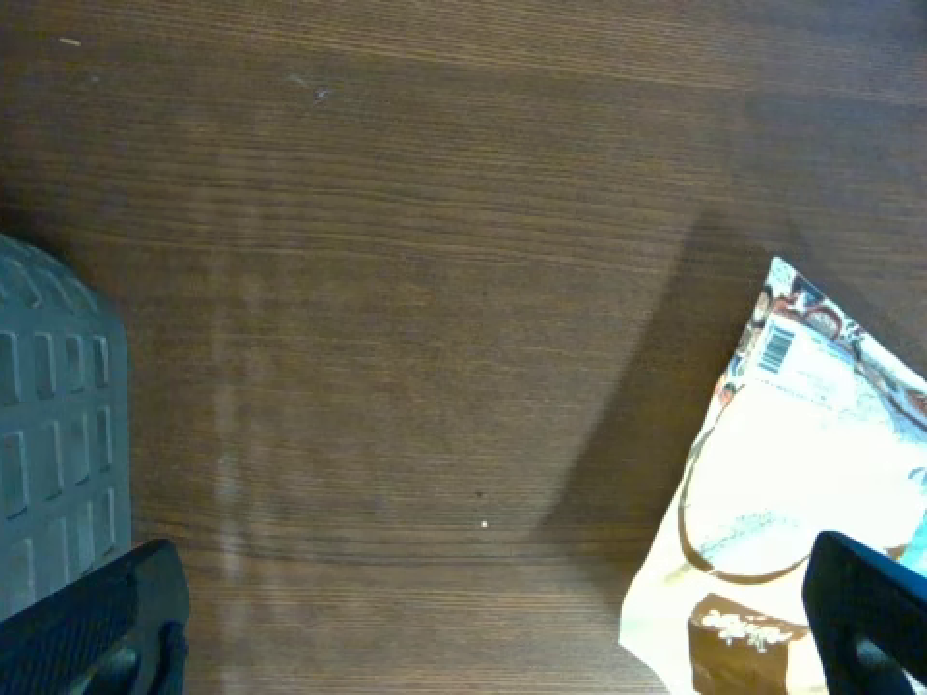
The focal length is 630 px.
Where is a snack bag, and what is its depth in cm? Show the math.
Position in the image: (831, 431)
Opposite edges: (688, 458), (890, 549)
Size in the image = √((890 − 688)² + (549 − 458)²) = 222 px
Actual size ≈ 11.5 cm
Depth = focal length × actual size / size in the image = 630 × 11.5 / 222 = 32.6 cm
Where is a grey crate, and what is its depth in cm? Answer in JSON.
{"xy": [2, 338], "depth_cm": 21.4}
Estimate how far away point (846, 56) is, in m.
0.349
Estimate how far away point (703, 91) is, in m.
0.342
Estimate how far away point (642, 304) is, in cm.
34.1
